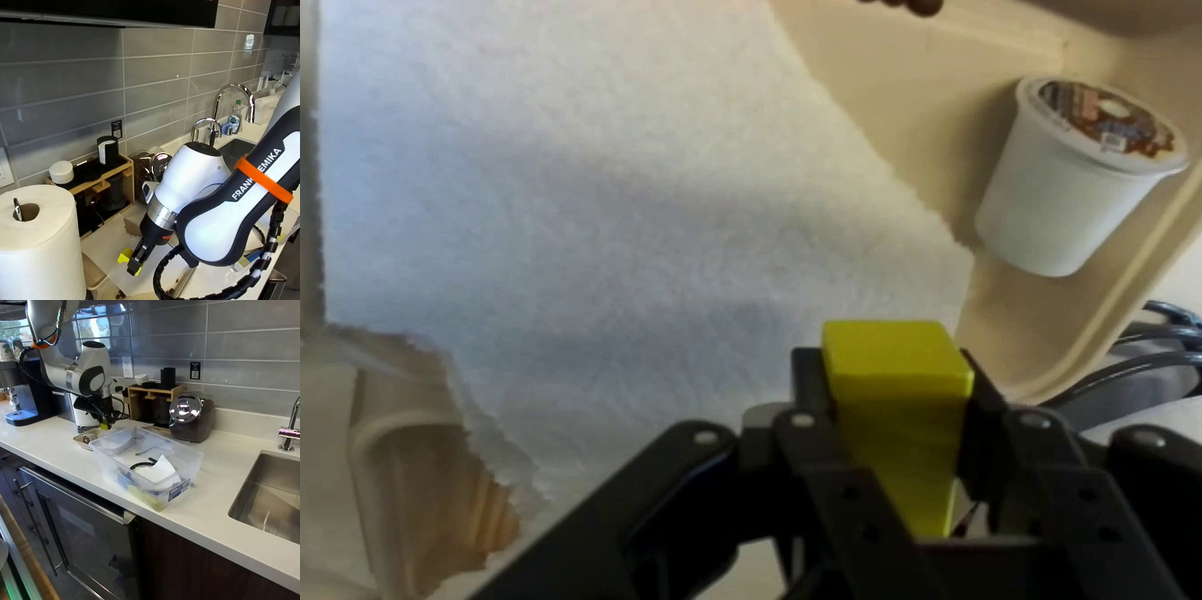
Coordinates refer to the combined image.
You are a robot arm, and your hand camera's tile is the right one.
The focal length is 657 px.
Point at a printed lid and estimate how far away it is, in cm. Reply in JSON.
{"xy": [1107, 120], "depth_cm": 18.0}
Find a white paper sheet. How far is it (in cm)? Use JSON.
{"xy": [628, 197], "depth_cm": 17.6}
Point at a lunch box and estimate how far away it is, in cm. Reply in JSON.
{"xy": [1012, 336], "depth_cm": 24.1}
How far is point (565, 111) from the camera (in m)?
0.16
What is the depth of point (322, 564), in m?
0.27
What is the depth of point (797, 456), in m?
0.11
